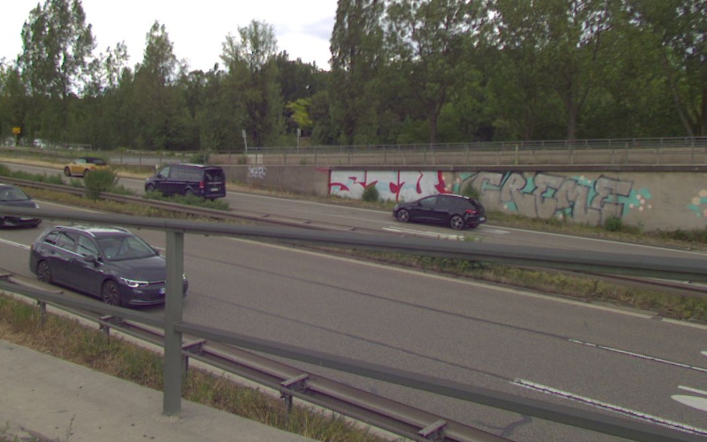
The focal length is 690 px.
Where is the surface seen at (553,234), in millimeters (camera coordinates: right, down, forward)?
(8626, 486, 31935)

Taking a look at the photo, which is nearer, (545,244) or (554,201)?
(545,244)

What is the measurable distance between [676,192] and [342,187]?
17316mm

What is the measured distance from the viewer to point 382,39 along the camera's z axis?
4724 centimetres

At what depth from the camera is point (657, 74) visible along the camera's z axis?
132ft

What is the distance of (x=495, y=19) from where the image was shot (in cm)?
4403

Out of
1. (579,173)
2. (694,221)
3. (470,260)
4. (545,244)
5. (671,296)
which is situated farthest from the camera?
(579,173)

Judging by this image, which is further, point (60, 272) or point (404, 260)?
point (404, 260)

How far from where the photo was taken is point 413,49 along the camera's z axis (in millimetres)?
44023

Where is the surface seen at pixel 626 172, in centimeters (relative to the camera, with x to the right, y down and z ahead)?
(1190, -220, 3237)

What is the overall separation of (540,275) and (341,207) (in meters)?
19.7

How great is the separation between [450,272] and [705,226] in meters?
15.7

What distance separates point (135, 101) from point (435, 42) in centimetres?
3805

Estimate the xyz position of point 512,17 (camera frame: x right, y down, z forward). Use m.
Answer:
(8.81, -11.10, 39.33)

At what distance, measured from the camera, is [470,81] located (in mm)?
42491

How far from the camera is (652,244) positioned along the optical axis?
29925 millimetres

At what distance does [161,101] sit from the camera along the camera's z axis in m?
68.8

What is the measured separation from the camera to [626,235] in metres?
31.8

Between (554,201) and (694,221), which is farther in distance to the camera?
(554,201)

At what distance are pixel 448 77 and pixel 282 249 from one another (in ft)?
77.0

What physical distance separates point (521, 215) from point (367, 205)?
8.13 metres

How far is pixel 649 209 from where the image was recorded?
3208 centimetres

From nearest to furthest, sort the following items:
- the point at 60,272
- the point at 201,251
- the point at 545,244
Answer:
the point at 60,272, the point at 201,251, the point at 545,244
